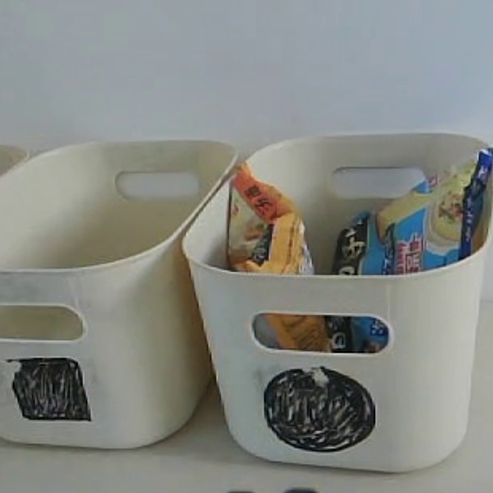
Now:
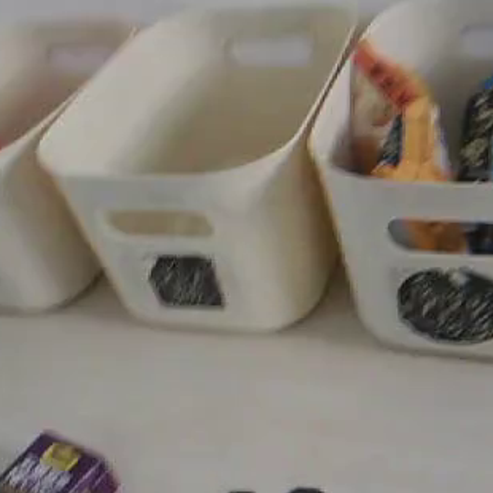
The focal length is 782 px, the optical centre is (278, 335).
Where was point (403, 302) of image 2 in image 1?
[268, 406]
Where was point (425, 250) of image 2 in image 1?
[288, 350]
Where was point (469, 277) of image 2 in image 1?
[331, 377]
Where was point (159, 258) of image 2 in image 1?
[23, 363]
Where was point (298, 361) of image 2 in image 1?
[165, 475]
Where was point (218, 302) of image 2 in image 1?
[83, 415]
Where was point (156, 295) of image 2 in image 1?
[18, 406]
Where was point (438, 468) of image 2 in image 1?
out of view
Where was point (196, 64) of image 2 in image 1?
[83, 196]
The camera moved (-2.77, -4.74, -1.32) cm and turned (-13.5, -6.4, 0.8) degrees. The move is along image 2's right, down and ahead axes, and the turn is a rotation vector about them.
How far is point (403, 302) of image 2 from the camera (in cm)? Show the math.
Same point in image 1: (268, 406)
Lens distortion: small
Without the rotation = (268, 406) rotated by (13.5, 6.4, -0.8) degrees = (356, 220)
Parallax in y = 220 - 302 = -82 px
Pixels from centre = 220 - 335 = -115 px
Depth = (focal length * move down - pixels from centre * move ahead) / parallax = (782 * (-4.74) - (-115) * (-1.32)) / (-82) = (-3706.68 - 151.8) / (-82) = -3858.48 / (-82) = 47.1 cm
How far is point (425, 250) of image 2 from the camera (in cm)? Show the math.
Same point in image 1: (288, 350)
Lens distortion: small
Without the rotation = (288, 350) rotated by (13.5, 6.4, -0.8) degrees = (376, 161)
Parallax in y = 161 - 250 = -89 px
Pixels from centre = 161 - 335 = -174 px
Depth = (focal length * move down - pixels from centre * move ahead) / parallax = (782 * (-4.74) - (-174) * (-1.32)) / (-89) = (-3706.68 - 229.68) / (-89) = -3936.36 / (-89) = 44.2 cm
